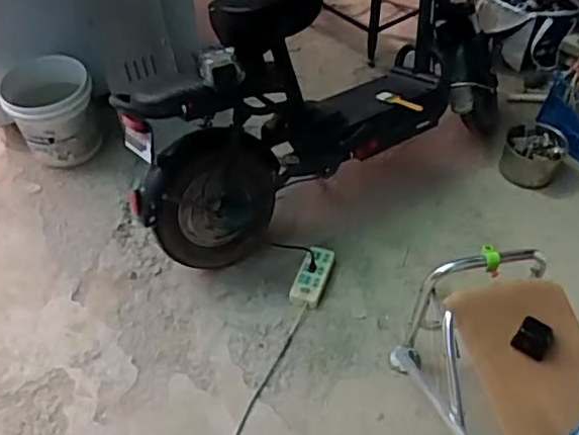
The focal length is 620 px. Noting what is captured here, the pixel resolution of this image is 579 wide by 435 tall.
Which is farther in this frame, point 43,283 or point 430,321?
point 43,283

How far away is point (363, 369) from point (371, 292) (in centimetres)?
24.9

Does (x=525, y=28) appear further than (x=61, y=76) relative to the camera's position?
Yes

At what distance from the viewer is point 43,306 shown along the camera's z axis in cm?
169.5

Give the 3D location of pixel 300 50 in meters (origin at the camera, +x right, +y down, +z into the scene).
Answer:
(0.041, -0.618, 2.294)

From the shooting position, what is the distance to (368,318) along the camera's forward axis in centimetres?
165.2

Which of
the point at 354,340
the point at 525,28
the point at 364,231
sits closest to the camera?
the point at 354,340

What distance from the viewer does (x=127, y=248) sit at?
5.885 ft

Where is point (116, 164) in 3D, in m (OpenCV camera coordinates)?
(-0.539, -0.166, 1.956)

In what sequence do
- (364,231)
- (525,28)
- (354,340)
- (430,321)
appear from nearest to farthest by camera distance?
(430,321), (354,340), (364,231), (525,28)

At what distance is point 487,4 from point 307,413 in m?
1.577

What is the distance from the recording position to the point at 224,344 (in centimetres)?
157.9

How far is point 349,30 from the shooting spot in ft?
7.589

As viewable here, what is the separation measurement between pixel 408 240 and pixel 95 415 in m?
0.958

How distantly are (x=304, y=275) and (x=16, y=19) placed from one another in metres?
1.062

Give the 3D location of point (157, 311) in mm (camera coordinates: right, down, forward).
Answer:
(-346, 244, 1634)

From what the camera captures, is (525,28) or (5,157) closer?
(5,157)

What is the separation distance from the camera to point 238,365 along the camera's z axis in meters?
1.537

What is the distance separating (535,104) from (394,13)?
30.39 inches

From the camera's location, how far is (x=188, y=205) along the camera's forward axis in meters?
1.559

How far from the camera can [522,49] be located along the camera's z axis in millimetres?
2292

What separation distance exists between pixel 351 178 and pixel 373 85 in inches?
11.24

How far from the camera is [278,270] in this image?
1719 mm
